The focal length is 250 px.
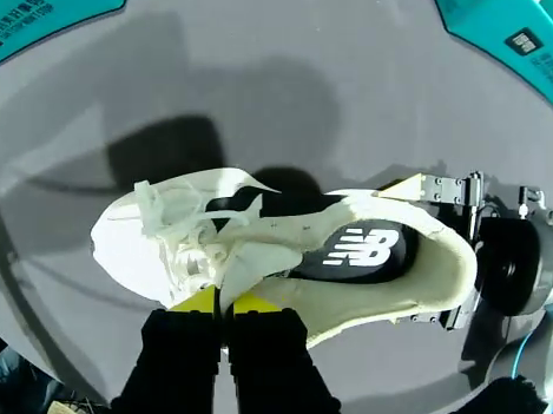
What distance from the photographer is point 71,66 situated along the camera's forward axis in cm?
19.1

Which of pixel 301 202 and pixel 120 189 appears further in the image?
pixel 120 189

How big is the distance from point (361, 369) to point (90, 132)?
0.414 meters

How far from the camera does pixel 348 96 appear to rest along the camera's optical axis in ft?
0.680

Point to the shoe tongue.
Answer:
[254, 261]

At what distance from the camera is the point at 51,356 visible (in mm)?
241

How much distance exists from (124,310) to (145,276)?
0.116 m

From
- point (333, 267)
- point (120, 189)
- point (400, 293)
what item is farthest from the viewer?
point (120, 189)

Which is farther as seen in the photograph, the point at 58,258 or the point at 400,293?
the point at 58,258

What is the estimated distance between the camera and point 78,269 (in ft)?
0.728

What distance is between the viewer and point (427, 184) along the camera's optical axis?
17.0 centimetres

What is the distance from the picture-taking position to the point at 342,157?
214 millimetres

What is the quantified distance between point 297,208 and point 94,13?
33.3cm

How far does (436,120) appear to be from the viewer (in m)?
0.211

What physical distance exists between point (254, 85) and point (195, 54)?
6.8cm

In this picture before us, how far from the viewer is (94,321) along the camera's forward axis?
230 millimetres

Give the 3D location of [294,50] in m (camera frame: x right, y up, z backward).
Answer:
(0.022, 0.145, -0.201)

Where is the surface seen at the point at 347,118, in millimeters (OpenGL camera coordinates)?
(66, 78, -210)

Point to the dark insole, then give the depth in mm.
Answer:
(355, 249), 183 mm
